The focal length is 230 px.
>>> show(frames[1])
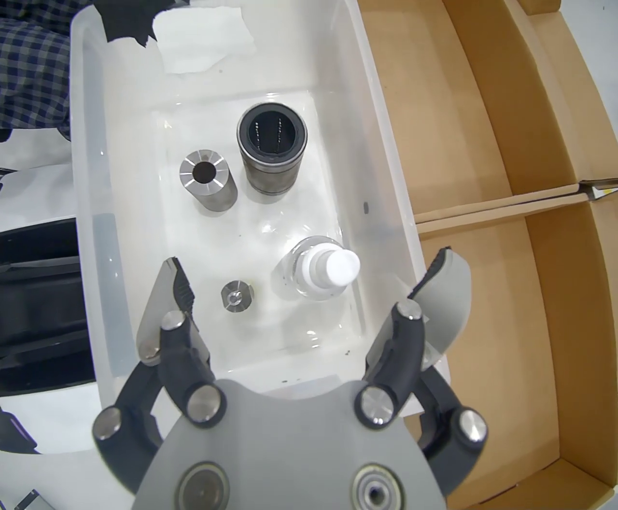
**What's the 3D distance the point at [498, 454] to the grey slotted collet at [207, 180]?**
It comes to 16.6 inches.

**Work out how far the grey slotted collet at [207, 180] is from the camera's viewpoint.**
I'd estimate 7.2 inches.

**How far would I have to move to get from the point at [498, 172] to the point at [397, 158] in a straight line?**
8.4 inches or so.

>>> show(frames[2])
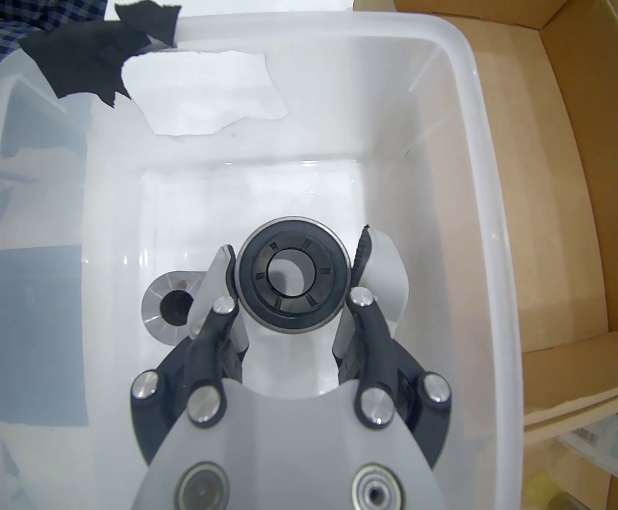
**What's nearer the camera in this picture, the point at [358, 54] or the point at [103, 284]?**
The point at [358, 54] is in front.

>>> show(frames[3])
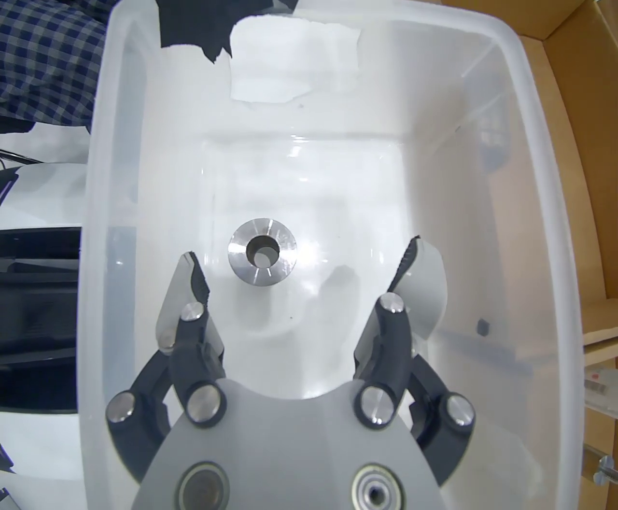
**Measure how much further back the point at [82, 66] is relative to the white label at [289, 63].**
5.7 inches, approximately.

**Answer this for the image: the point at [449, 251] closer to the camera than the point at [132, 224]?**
No.

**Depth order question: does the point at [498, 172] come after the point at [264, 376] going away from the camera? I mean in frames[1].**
Yes.

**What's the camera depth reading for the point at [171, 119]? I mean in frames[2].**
Somewhere near 4.9 inches.

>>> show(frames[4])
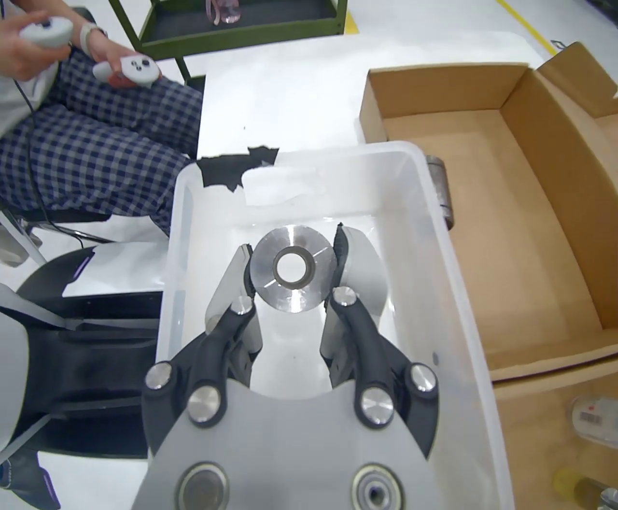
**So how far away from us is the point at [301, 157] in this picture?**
Around 7.2 inches.

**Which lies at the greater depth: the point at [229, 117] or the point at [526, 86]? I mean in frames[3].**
The point at [229, 117] lies farther out.

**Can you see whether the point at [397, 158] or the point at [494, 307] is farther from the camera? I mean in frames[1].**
The point at [494, 307] is the farther one.

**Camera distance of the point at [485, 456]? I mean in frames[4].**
Approximately 4.4 inches.

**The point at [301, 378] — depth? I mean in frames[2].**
Around 6.4 inches.

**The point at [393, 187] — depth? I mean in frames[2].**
Roughly 5.7 inches.

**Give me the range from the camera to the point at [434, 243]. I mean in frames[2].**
Around 4.2 inches.

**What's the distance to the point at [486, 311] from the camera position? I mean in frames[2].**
It's about 3.1 inches away.

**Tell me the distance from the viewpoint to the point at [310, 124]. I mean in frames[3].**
7.0 inches, roughly.

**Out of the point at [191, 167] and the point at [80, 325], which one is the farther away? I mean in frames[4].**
I'd go with the point at [80, 325].

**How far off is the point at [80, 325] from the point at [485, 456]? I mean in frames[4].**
About 30.2 inches apart.

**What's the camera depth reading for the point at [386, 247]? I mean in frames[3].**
The depth is 7.3 inches.

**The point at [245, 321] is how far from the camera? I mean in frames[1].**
Roughly 8.7 inches.

